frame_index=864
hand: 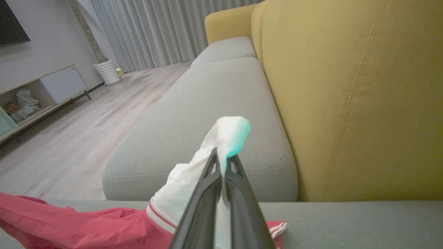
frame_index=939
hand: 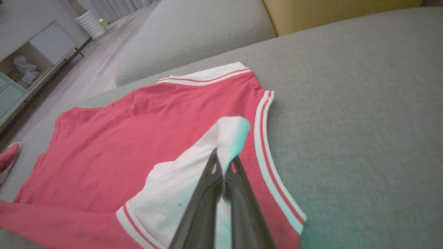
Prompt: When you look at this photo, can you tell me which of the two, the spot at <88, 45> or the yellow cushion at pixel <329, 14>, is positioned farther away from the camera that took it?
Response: the spot at <88, 45>

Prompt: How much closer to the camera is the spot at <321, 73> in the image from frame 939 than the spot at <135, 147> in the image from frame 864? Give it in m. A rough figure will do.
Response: 0.3 m

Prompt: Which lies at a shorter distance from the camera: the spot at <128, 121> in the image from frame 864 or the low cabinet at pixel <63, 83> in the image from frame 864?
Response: the spot at <128, 121> in the image from frame 864

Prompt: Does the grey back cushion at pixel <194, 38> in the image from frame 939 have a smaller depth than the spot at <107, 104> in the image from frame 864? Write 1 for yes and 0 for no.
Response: 1

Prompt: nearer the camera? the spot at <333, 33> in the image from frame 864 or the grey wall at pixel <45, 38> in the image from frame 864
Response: the spot at <333, 33> in the image from frame 864

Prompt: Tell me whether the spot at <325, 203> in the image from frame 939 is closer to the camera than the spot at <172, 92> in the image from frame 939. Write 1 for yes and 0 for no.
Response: 1

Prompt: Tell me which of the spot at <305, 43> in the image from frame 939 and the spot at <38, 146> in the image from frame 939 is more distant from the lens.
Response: the spot at <38, 146> in the image from frame 939

